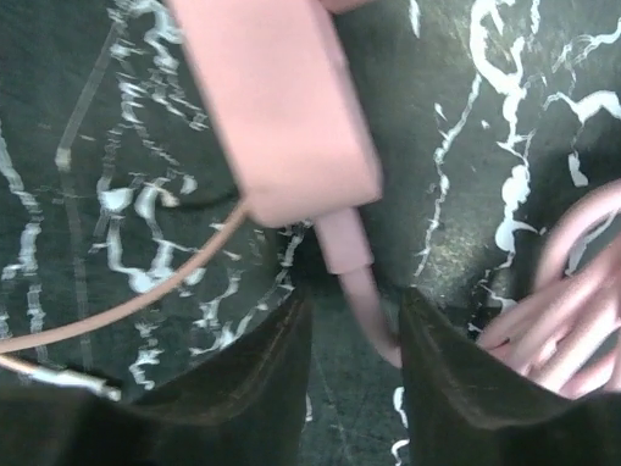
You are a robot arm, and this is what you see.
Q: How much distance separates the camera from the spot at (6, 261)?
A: 18.7 centimeters
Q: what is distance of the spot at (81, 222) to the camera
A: 17.9 centimeters
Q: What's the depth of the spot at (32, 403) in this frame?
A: 3.6 centimeters
